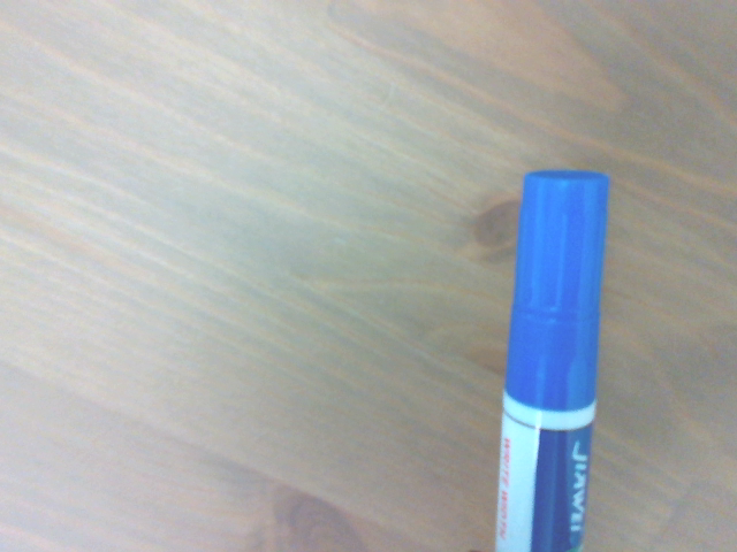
Prompt: What's the distance from my viewpoint to the spot at (x=390, y=529)?
Response: 16.1 centimetres.

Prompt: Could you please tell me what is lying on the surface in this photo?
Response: A marker with a cap is lying on the wooden surface.

Prompt: The marker at (x=553, y=381) and the desk at (x=232, y=254): distance?
Response: 6.8 centimetres.

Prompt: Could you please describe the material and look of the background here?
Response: It is light brown wood with streaky grain and some darker knots.

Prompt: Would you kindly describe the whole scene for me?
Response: The photo looks down at a wooden surface with visible grain and a few darker knots. A marker with a blue cap and a white and dark blue label lies toward the right, with its lower end cut off by the bottom of the photo. The rest of the surface is mostly empty.

